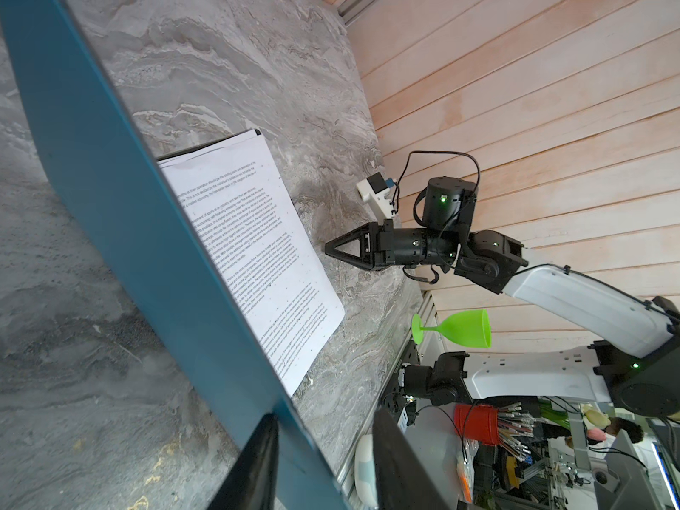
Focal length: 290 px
In terms of distance to the camera, which is greater: the point at (456, 416) or the point at (633, 402)? Answer in JSON. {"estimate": "point at (456, 416)"}
Is the distance from the camera to the point at (72, 395) smaller than the distance from the camera to the point at (318, 123)? Answer in JSON. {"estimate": true}
Which is nearer to the camera, would you say: the point at (41, 323) or the point at (536, 326)? Answer in JSON. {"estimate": "point at (41, 323)"}
does the camera sit more than 200 cm from the point at (454, 339)
Answer in JSON. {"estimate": false}
Please compute the straight-line distance between the point at (72, 395) and the point at (536, 326). In cm, please. Answer in JSON. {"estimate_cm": 93.9}
